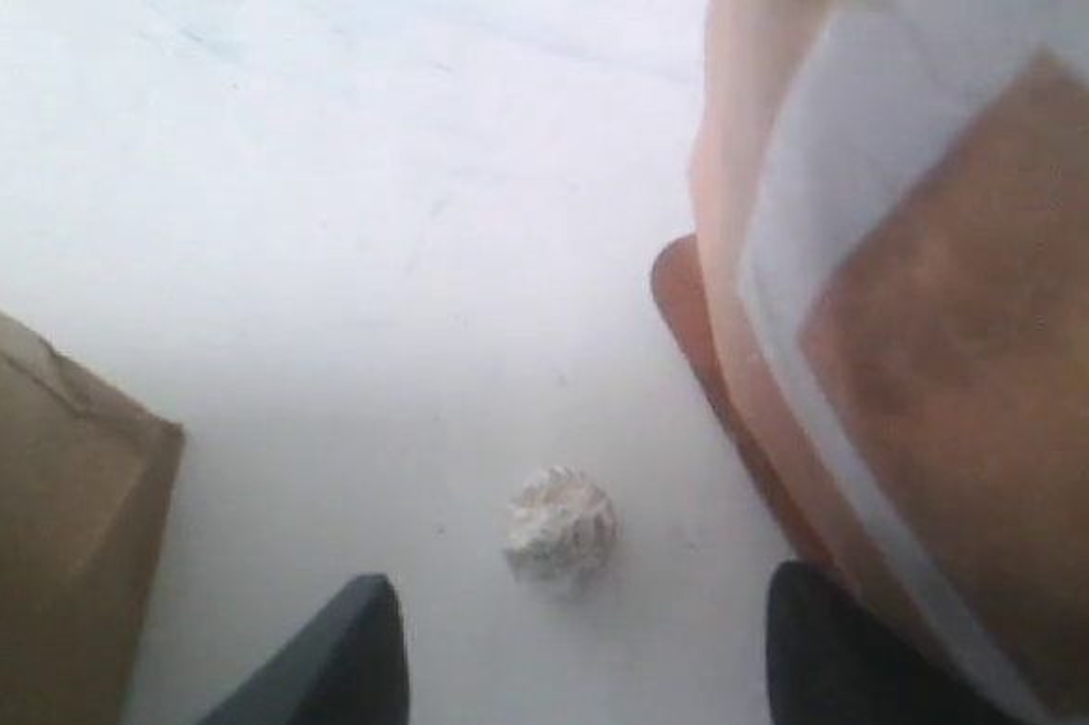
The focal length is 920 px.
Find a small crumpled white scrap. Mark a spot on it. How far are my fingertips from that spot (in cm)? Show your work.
Where the fingertips would meet: at (560, 655), depth ≈ 12.0 cm
Small crumpled white scrap: at (560, 526), depth ≈ 14.9 cm
Ahead = object depth - fingertip depth = 14.9 - 12.0 = 2.9 cm
Right of the fingertips ≈ 0.0 cm
Down from the fingertips ≈ -1.3 cm
Distance = √(ahead² + right² + down²) = √(2.9² + 0.0² + (-1.3)²) = 3.2 cm
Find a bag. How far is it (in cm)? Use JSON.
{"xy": [40, 564], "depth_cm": 14.1}
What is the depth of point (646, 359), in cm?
15.7
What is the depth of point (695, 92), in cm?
17.5
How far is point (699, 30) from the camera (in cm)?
17.9
